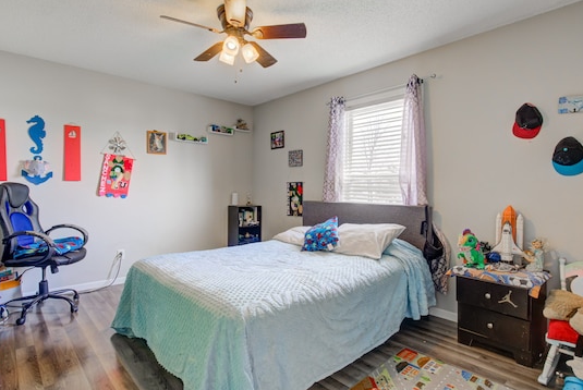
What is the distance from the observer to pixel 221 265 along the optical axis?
2336mm

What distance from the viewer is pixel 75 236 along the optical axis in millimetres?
3451

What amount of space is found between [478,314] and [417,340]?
0.51 m

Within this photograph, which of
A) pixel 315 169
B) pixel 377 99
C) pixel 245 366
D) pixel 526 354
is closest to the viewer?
pixel 245 366

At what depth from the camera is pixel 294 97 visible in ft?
14.5

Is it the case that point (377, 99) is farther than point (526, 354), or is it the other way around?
point (377, 99)

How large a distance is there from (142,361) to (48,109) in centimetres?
288

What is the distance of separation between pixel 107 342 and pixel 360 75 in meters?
3.56

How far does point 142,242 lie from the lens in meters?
4.05

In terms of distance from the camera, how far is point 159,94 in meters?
4.12

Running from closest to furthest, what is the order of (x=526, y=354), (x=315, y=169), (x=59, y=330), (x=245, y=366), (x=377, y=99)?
1. (x=245, y=366)
2. (x=526, y=354)
3. (x=59, y=330)
4. (x=377, y=99)
5. (x=315, y=169)

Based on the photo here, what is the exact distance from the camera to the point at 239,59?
3266 millimetres

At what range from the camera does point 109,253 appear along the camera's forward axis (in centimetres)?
380

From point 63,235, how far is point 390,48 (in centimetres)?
397

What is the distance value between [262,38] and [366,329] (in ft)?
7.02

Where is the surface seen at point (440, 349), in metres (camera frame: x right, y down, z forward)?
(1.14, 1.17, 2.44)

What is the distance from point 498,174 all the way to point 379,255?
3.92ft

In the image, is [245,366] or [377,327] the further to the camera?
[377,327]

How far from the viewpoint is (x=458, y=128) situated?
286cm

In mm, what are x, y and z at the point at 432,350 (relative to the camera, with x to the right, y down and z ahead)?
(1065, 1173, 2425)

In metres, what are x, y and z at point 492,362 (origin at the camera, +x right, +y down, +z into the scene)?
(1.41, 1.17, 2.26)

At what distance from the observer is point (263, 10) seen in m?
2.34

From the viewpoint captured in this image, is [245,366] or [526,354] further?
[526,354]
